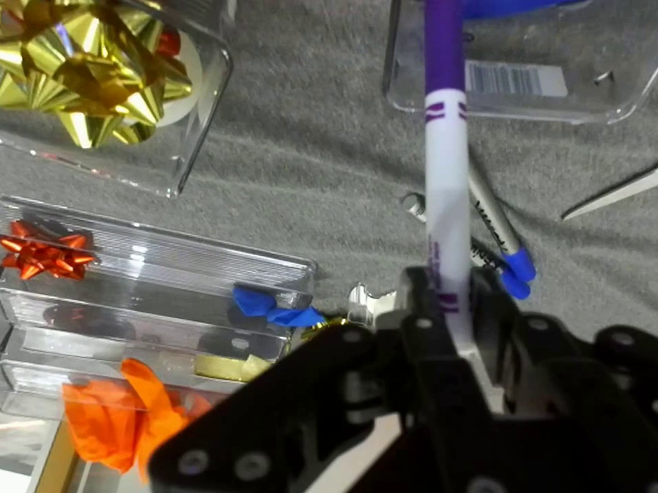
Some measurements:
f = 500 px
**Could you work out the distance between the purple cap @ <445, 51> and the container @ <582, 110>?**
Just about 77 mm.

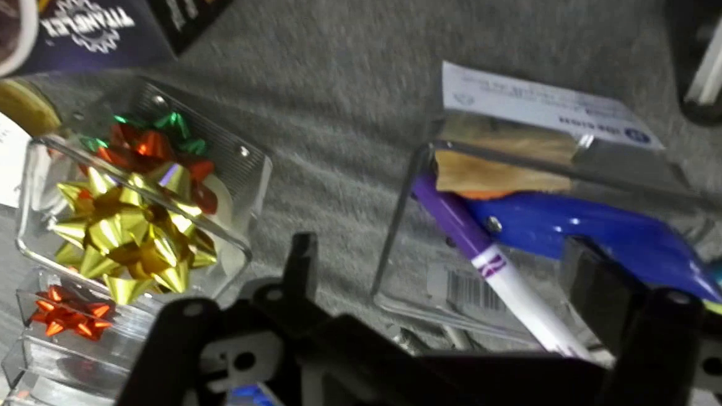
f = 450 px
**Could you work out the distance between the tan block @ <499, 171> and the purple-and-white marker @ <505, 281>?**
Just about 50 mm.

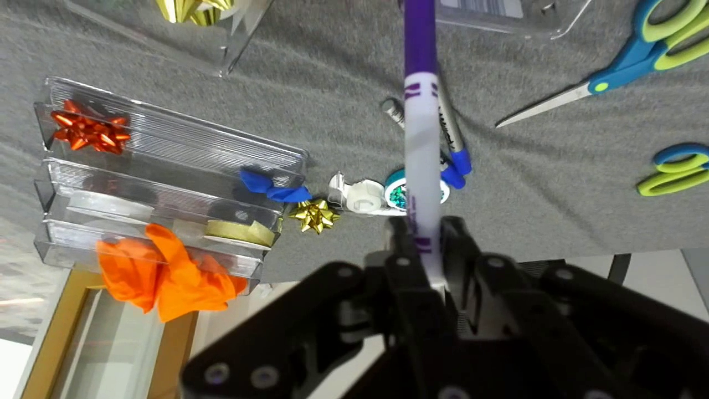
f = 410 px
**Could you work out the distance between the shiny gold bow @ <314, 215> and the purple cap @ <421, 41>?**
Just about 393 mm.

